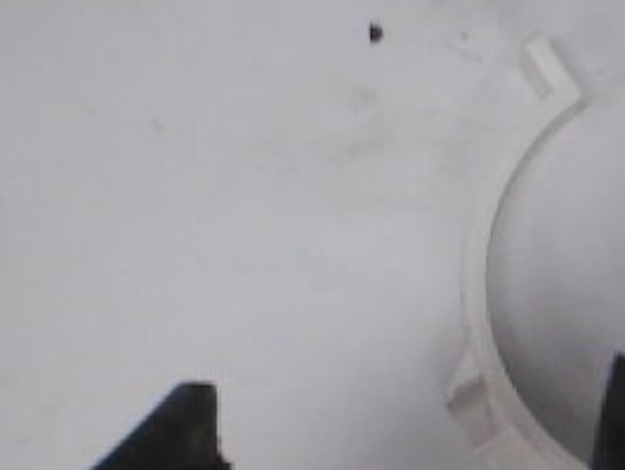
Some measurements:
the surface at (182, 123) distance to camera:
32 centimetres
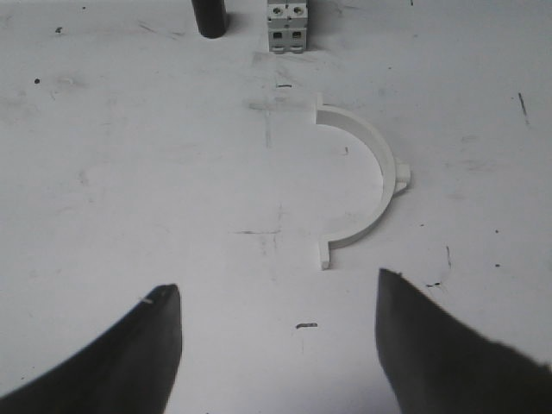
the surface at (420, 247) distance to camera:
33 centimetres
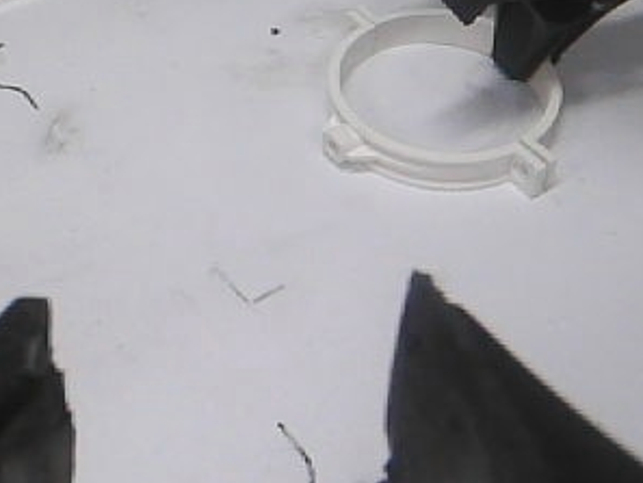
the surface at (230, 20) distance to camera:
61 centimetres
